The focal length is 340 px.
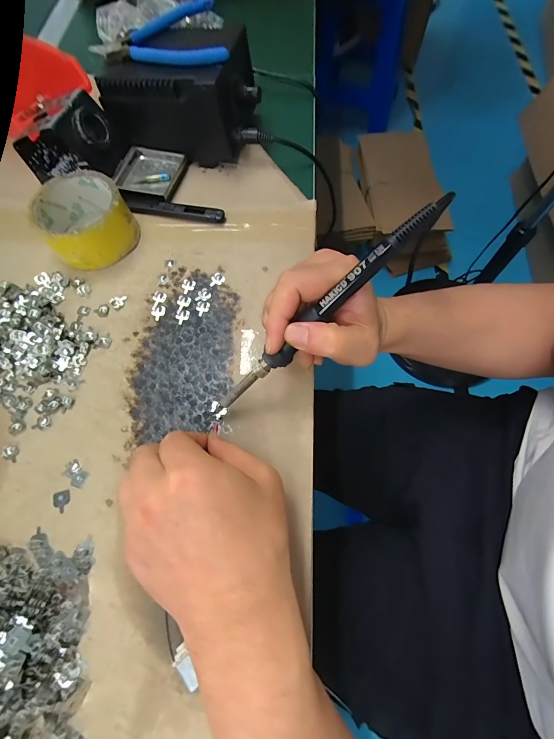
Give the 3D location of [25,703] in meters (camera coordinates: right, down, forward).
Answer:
(-0.157, 0.208, 0.213)

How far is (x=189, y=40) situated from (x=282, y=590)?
565mm

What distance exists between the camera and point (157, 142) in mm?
395

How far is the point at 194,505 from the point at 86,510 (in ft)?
0.451

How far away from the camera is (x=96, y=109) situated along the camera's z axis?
1.184 feet

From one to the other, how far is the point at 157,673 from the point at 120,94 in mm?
509

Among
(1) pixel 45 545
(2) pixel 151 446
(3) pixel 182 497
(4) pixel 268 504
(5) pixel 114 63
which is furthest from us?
(5) pixel 114 63

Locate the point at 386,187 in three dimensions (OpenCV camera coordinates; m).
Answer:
(0.384, -0.637, 1.195)

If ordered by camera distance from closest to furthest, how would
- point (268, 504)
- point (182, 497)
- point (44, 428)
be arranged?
point (182, 497), point (268, 504), point (44, 428)

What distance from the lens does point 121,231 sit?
341mm

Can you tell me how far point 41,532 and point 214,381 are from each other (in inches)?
6.77

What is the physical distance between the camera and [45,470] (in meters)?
0.276

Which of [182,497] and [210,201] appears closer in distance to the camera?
[182,497]

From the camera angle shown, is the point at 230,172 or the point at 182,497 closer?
the point at 182,497

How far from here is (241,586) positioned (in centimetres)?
17.3

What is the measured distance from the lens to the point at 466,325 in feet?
1.019

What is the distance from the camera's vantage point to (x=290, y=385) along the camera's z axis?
29.9 centimetres

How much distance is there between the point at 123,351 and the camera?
0.316 meters

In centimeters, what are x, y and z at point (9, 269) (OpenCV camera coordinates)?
(-27.9, -10.4, 35.6)

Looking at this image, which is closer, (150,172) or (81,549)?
(81,549)

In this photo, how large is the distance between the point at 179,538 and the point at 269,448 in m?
0.110

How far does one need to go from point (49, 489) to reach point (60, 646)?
0.105 meters

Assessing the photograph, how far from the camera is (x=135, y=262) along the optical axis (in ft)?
1.173
